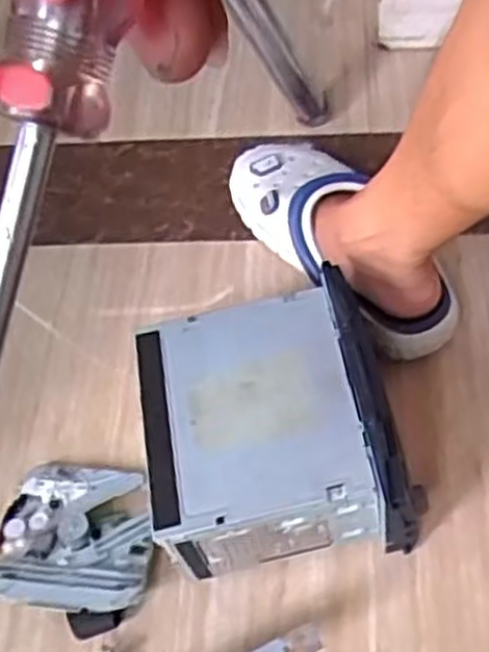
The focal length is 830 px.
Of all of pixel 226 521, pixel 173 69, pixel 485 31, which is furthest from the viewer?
pixel 226 521

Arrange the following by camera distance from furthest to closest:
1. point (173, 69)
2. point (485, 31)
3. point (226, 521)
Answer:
1. point (226, 521)
2. point (485, 31)
3. point (173, 69)

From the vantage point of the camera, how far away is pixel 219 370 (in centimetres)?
62.8

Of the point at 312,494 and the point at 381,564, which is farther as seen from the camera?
the point at 381,564

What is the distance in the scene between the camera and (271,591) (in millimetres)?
643

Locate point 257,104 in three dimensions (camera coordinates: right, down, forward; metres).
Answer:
(0.015, -0.236, 0.883)

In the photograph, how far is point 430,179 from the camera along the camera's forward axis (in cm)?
53.8

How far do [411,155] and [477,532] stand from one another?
11.89 inches

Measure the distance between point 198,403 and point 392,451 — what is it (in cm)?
14.7

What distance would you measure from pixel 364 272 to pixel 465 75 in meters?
0.25

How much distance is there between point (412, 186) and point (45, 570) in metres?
0.39

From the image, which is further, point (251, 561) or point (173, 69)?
point (251, 561)

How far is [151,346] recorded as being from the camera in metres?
0.65

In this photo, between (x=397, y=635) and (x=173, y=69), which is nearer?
(x=173, y=69)

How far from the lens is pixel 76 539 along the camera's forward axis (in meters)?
0.66

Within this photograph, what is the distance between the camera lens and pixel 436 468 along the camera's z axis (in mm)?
681

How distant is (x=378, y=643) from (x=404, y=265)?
29.1 cm

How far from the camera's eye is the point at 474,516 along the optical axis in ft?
2.15

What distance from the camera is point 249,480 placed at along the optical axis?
578 millimetres

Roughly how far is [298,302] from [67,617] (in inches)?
11.42

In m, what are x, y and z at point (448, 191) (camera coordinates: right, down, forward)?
(0.133, -0.087, 0.528)

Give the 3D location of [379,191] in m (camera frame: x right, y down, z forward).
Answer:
(0.104, -0.104, 0.633)

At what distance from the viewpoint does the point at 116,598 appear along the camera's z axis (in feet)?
2.07
